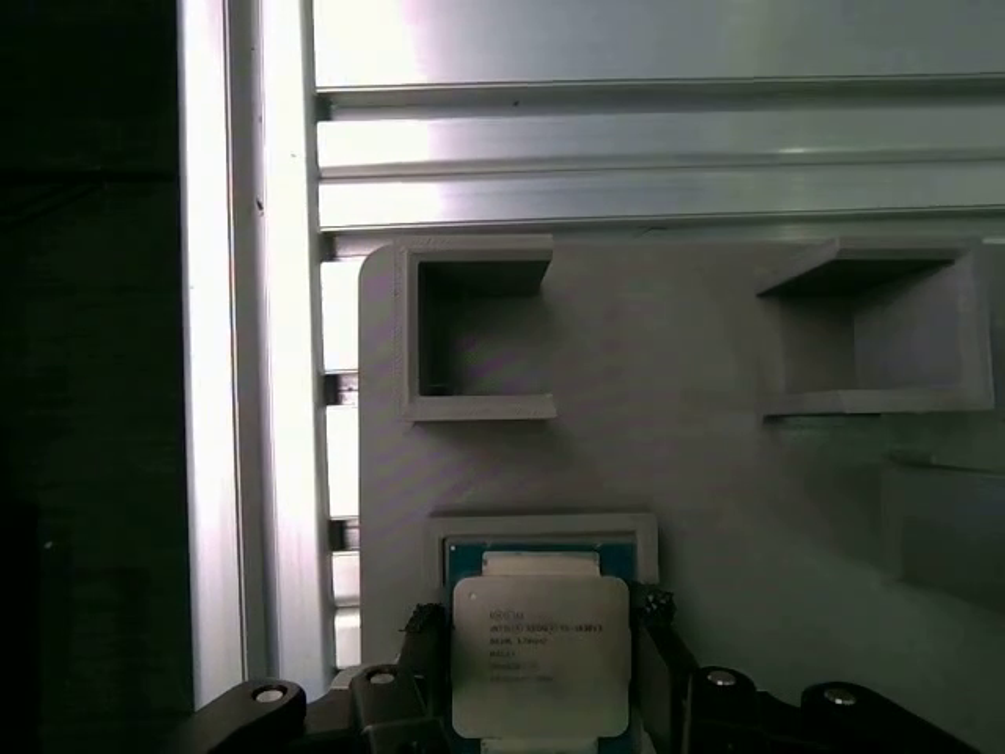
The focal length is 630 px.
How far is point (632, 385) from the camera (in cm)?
16.8
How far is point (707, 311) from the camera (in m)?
0.170
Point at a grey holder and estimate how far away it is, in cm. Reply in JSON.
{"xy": [881, 321], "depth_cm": 15.7}
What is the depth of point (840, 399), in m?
0.132
